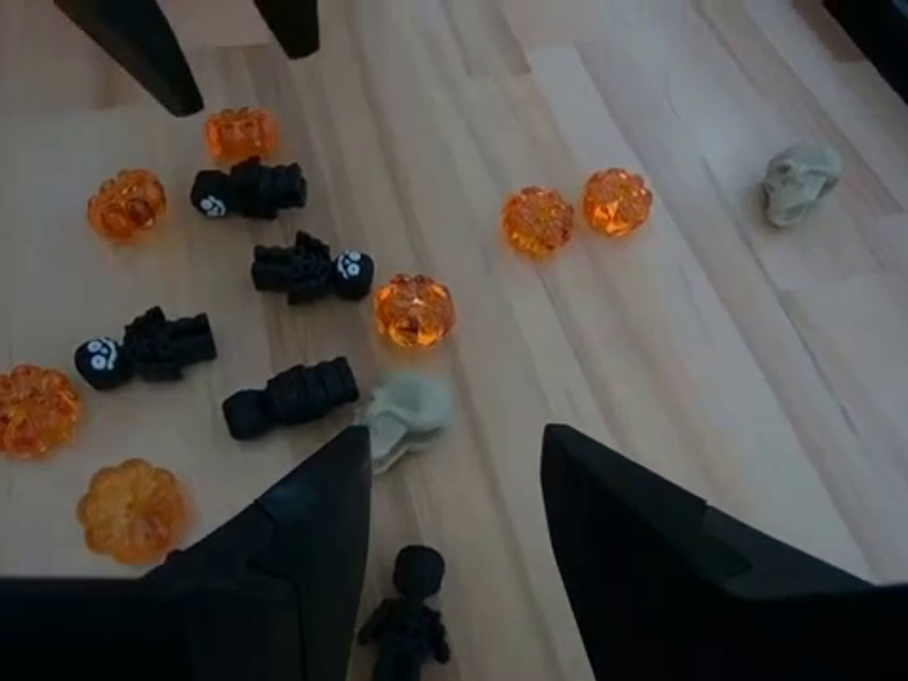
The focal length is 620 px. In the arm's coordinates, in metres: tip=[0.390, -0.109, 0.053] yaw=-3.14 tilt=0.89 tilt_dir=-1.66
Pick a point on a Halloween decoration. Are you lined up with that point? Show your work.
Halloween decoration: pixel (306, 392)
Going straight down, the gripper lands at: (412, 529)
Offset right in the image: about -0.029 m
Offset up in the image: about 0.030 m
Image right, in the arm's axes = (cos(yaw), sin(yaw)) = (cos(-3.14), sin(-3.14)) = (-1.000, -0.002)
Image up, in the arm's axes = (-sin(yaw), cos(yaw)) = (0.002, -1.000)
Move = offset right * image right + offset up * image up = -0.029 * (-1.000, -0.002) + 0.030 * (0.002, -1.000) = (0.029, -0.030) m
Goal = tip + move = (0.390, -0.109) + (0.029, -0.030) = (0.419, -0.139) m
Length of the move = sqrt(0.029^2 + (-0.030)^2) = 0.042 m
Lined up (within 0.02 m)? 0.042 >= 0.02, so no
